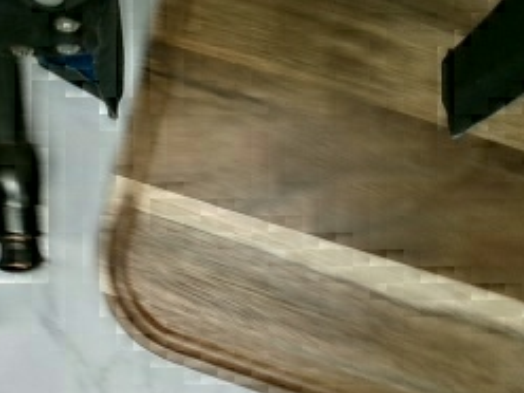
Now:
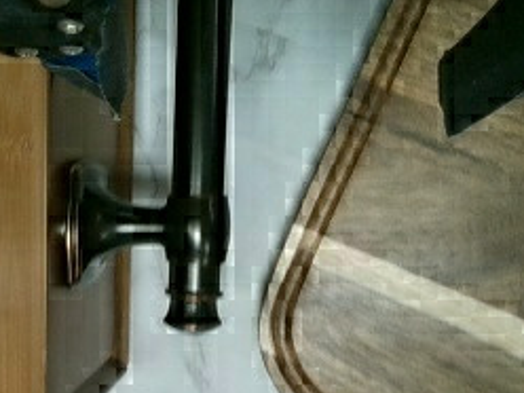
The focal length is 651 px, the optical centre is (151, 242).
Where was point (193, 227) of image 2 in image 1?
[7, 176]
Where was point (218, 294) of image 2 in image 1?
[39, 234]
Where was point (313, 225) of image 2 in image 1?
[132, 173]
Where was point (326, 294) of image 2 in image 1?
[152, 235]
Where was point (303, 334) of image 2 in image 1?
[136, 273]
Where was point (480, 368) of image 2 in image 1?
[288, 283]
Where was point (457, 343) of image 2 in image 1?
[266, 264]
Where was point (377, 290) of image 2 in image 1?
[193, 225]
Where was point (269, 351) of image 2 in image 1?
[109, 293]
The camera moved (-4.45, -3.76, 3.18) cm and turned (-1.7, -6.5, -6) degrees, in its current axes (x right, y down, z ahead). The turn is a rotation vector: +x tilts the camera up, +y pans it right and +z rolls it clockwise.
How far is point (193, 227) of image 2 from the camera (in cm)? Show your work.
Match in image 1: (7, 176)
Lens distortion: small
With the camera's turn undone = (7, 176) rotated by (1.7, 6.5, 6) degrees = (91, 147)
Parallax in x = 91 − 193 = -102 px
Pixels from centre = 91 − 151 = -60 px
Depth = (focal length × move right − pixels from centre × move ahead) ÷ parallax = (651 × (-4.45) − (-60) × 3.18) ÷ (-102) = (-2896.95 − (-190.8)) ÷ (-102) = -2706.15 ÷ (-102) = 26.5 cm
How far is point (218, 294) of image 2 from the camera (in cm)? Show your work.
Match in image 1: (39, 234)
Lens distortion: small
With the camera's turn undone = (39, 234) rotated by (1.7, 6.5, 6) degrees = (116, 207)
Parallax in x = 116 − 218 = -102 px
Pixels from centre = 116 − 151 = -35 px
Depth = (focal length × move right − pixels from centre × move ahead) ÷ parallax = (651 × (-4.45) − (-35) × 3.18) ÷ (-102) = (-2896.95 − (-111.3)) ÷ (-102) = -2785.65 ÷ (-102) = 27.3 cm
